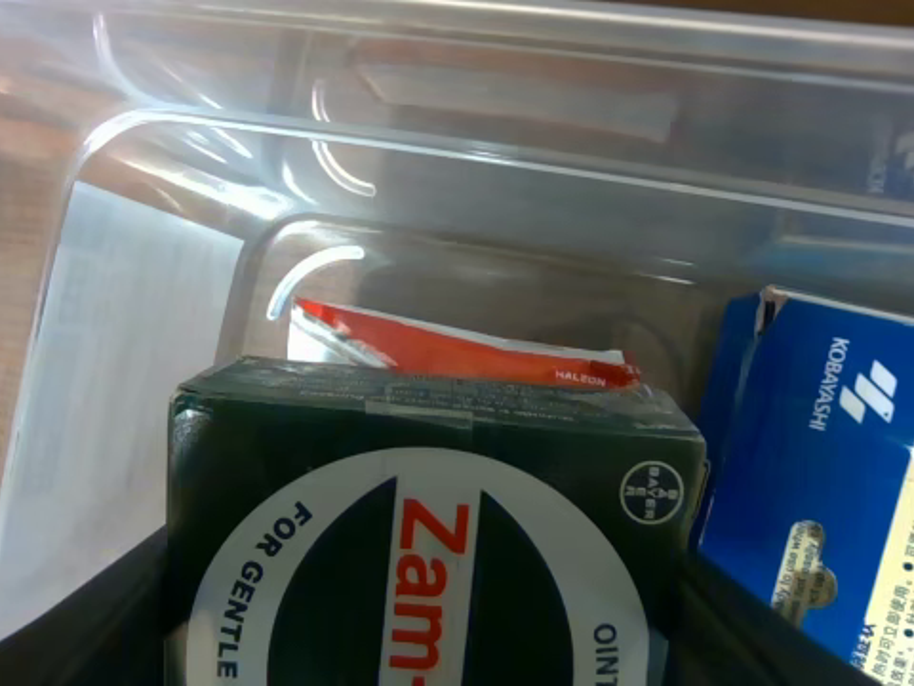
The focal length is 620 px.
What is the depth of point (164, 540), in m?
0.080
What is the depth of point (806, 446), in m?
0.110
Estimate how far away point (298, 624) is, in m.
0.073
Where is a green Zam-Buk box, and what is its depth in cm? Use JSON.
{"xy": [429, 524], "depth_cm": 7.2}
